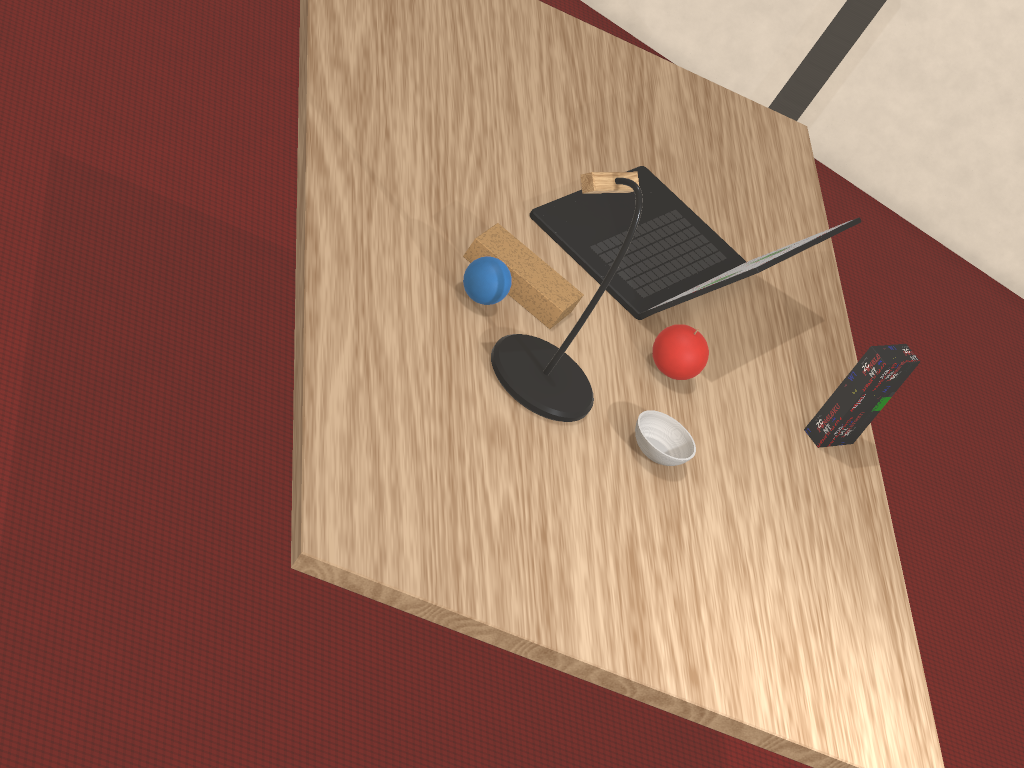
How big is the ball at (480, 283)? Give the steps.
Actual size ≈ 6.6 cm
Edge pixels: (466, 291), (508, 270)
Size in pixels = sqrt((508 - 466)^2 + (291 - 270)^2) = 47 px
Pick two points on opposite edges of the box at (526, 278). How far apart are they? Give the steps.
Actual size ≈ 16.7 cm
Edge pixels: (477, 237), (568, 313)
Size in pixels = sqrt((568 - 477)^2 + (313 - 237)^2) = 119 px
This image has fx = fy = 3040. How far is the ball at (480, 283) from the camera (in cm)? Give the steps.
Depth = focal length * actual size / size in pixels = 3040 * 6.6 / 47 = 426.9 cm
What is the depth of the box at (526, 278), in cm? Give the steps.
Depth = focal length * actual size / size in pixels = 3040 * 16.7 / 119 = 426.6 cm
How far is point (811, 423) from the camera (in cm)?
438.9
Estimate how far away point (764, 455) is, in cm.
429.4
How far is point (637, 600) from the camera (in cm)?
388.1
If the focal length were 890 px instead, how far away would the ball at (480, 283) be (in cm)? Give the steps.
Depth = focal length * actual size / size in pixels = 890 * 6.6 / 47 = 125.0 cm
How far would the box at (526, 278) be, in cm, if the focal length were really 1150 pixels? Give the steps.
Depth = focal length * actual size / size in pixels = 1150 * 16.7 / 119 = 161.4 cm
